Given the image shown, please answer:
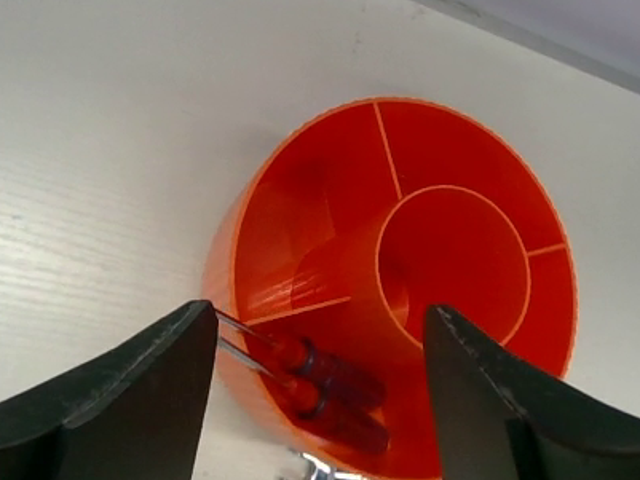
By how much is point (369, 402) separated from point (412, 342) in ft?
0.119

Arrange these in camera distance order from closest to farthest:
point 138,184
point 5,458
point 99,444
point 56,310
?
point 5,458 < point 99,444 < point 56,310 < point 138,184

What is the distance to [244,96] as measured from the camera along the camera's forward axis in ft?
1.080

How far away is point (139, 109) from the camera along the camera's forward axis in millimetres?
308

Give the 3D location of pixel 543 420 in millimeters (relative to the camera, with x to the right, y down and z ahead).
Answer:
(28, 23, 77)

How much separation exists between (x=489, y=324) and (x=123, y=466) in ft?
0.533

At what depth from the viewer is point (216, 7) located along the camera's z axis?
0.334m

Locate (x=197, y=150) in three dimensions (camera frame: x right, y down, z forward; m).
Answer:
(-0.061, -0.045, 0.314)

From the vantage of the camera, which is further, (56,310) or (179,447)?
(56,310)

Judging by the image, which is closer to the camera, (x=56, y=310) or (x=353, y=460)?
(x=353, y=460)

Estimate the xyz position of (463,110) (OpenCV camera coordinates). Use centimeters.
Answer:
(8.8, -7.9, 37.7)

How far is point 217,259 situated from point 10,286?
10.3 centimetres

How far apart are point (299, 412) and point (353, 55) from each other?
0.727 feet

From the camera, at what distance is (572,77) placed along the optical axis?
0.414 meters

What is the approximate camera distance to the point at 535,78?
40.2 cm

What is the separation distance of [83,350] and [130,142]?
0.327 ft

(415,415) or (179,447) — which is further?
(415,415)

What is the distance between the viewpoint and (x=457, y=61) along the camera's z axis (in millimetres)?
383

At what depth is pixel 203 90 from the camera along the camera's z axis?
322mm

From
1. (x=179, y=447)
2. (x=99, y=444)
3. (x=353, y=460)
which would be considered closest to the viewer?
(x=99, y=444)

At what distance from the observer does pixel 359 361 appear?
231 millimetres

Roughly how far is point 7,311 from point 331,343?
14.3 centimetres

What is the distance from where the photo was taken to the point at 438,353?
131 mm
